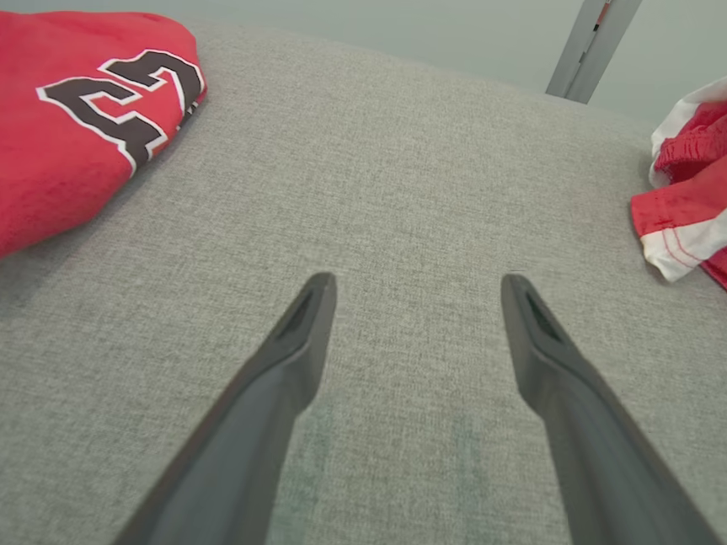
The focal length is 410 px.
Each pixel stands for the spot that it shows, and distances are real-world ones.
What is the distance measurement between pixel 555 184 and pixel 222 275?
19.1 cm

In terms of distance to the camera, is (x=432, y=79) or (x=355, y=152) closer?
(x=355, y=152)

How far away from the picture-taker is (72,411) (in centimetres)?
13.1

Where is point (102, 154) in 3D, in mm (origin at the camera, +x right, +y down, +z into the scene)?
(-105, -48, 174)

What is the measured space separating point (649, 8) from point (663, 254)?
550mm

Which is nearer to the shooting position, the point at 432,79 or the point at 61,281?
the point at 61,281

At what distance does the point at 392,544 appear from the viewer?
117mm

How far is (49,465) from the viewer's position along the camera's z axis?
122mm

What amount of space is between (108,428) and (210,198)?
0.103 metres

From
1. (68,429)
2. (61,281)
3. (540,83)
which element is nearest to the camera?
(68,429)

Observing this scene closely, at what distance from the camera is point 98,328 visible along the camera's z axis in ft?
0.485

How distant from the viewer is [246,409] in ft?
0.237

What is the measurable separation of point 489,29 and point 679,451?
62.0 centimetres

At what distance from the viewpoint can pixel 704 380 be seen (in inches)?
6.19

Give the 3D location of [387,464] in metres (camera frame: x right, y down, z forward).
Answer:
(0.008, 0.060, 0.130)

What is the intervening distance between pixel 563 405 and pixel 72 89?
0.227 meters

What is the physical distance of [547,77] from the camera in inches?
24.14

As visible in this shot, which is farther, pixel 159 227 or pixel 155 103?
pixel 155 103

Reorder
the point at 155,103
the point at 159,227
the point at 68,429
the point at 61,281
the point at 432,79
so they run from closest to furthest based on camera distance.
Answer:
the point at 68,429 → the point at 61,281 → the point at 159,227 → the point at 155,103 → the point at 432,79

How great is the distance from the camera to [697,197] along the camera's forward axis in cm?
19.6

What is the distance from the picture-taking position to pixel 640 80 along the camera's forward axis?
1.927 feet

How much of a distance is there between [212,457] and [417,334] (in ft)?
0.338

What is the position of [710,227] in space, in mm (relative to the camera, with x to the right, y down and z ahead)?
(163, -21, 175)
